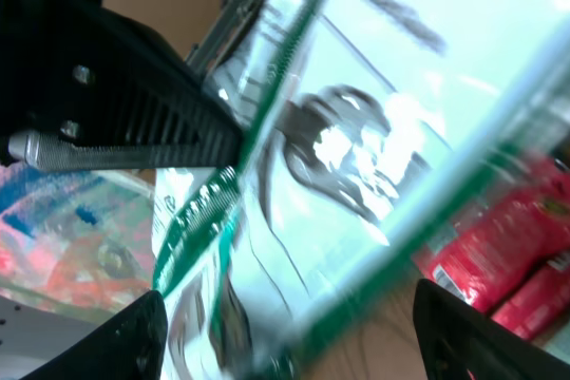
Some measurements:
Relative to where the hand is now, is the red snack packet located at (x=562, y=281) left or right? Reply in plain English.
Looks like right.
How far must the end effector move forward until its tips are level with the red snack packet located at (x=562, y=281) in millimeters? Roughly is fine. Reply in plain English.
Roughly 140 millimeters.
